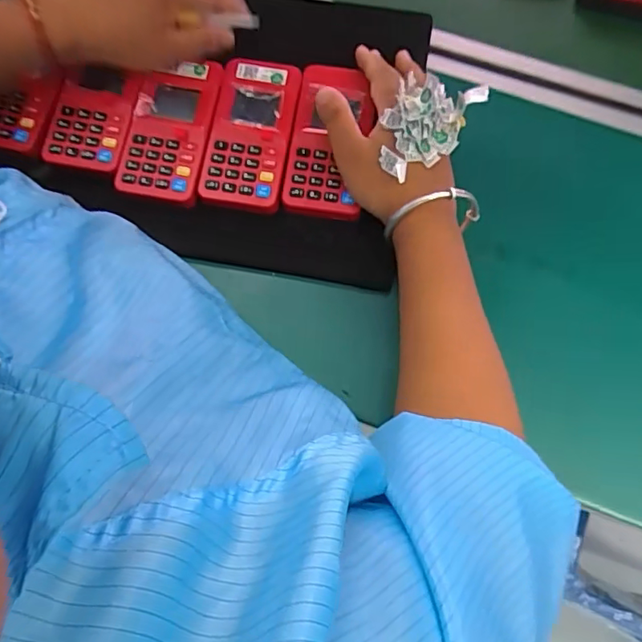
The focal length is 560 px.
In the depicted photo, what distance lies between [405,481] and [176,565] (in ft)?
0.443

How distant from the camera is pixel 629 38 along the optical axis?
1.646 feet

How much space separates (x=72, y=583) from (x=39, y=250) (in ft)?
0.548

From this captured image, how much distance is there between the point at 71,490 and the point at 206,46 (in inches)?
15.68

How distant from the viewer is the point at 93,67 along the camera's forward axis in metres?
0.428

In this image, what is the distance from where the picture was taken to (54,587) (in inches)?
5.60

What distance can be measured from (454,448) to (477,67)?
0.348 meters

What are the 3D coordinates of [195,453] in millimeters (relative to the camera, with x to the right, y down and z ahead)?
(-46, 48, 203)

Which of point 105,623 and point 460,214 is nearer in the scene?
point 105,623

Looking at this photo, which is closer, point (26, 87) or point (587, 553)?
point (26, 87)

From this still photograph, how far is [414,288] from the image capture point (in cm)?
38.7

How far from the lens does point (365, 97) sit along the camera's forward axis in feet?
1.424

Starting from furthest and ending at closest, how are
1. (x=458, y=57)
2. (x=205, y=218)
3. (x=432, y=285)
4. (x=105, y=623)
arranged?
(x=458, y=57)
(x=205, y=218)
(x=432, y=285)
(x=105, y=623)

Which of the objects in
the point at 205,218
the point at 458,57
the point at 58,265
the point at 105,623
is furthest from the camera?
the point at 458,57

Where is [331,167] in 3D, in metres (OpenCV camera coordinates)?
(0.007, -0.115, 0.416)

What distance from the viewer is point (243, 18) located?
0.434 metres

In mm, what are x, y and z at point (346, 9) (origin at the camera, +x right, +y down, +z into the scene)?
(22, -269, 481)

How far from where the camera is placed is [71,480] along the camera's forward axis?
136 millimetres

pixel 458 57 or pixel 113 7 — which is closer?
pixel 113 7

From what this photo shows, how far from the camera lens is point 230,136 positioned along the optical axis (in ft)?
1.397

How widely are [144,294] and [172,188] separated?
0.159m

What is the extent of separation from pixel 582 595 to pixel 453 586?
0.362 meters

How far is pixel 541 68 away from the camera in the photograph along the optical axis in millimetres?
468
